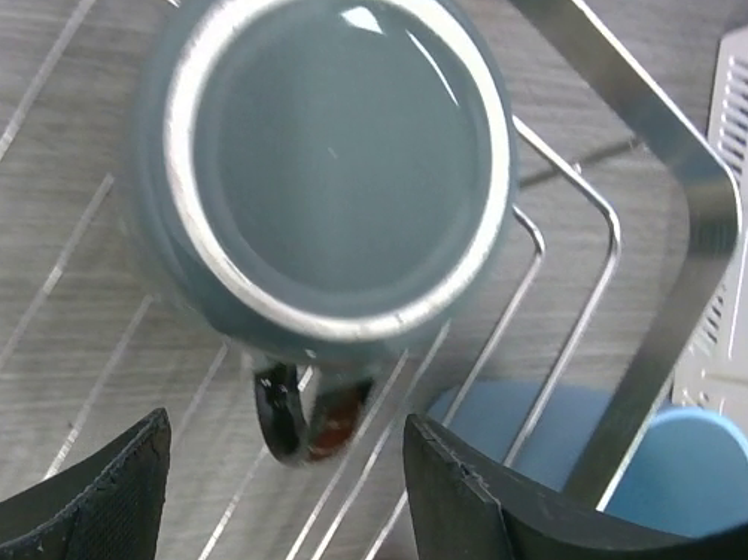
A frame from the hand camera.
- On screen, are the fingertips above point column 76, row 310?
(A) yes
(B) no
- (B) no
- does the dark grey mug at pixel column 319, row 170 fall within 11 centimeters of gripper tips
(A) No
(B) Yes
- (B) Yes
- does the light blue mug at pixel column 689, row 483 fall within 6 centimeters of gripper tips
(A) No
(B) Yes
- (A) No
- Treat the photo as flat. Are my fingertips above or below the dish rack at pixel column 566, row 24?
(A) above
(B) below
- (B) below
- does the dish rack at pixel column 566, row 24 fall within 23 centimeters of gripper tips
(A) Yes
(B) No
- (A) Yes
